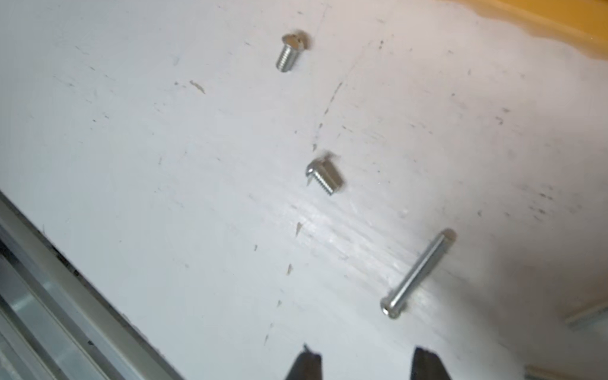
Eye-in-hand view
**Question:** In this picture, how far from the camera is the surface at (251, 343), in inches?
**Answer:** 7.1 inches.

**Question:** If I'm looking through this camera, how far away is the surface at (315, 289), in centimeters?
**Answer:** 16.0 centimeters.

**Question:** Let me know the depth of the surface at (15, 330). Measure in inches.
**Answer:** 11.0 inches.

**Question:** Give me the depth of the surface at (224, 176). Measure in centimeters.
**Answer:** 18.0 centimeters.

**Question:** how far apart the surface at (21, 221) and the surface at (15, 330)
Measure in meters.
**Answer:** 0.061 meters.

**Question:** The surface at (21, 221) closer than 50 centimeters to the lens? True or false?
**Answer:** True.

